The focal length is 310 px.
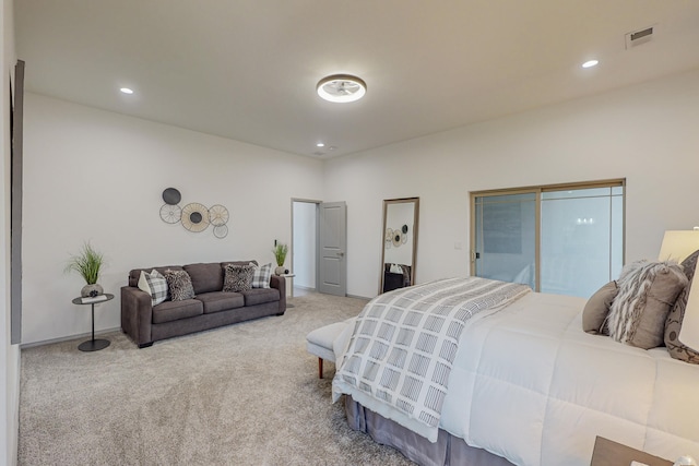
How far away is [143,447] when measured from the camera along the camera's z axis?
1.94 metres

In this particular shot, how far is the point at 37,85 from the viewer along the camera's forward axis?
11.4ft

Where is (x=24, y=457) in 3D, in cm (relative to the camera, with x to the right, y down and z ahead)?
(-193, 134, 185)

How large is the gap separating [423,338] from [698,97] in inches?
156

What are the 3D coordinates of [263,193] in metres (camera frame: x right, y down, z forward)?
(-1.62, -0.74, 5.88)

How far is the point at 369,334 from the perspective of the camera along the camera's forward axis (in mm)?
2014

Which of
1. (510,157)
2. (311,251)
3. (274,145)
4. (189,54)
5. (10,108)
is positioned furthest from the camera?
(311,251)

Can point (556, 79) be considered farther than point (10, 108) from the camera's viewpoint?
Yes

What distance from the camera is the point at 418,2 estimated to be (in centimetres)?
223

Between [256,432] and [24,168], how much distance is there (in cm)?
405

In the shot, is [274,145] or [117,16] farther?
[274,145]

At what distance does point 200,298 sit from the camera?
4.16 meters

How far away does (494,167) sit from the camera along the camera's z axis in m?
4.56

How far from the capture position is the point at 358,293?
630cm

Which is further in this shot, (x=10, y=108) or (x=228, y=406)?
(x=228, y=406)

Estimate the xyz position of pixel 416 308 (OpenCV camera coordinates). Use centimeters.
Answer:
(42, 48, 196)

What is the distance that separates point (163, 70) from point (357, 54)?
1.98 m

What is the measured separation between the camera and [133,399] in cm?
247

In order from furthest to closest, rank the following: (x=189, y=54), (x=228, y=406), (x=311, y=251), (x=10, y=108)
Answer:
(x=311, y=251) → (x=189, y=54) → (x=228, y=406) → (x=10, y=108)

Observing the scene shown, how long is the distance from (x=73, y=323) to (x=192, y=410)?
2.78m

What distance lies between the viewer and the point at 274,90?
11.7 feet

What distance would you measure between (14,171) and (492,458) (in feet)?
8.82

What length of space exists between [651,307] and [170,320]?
4.28 meters
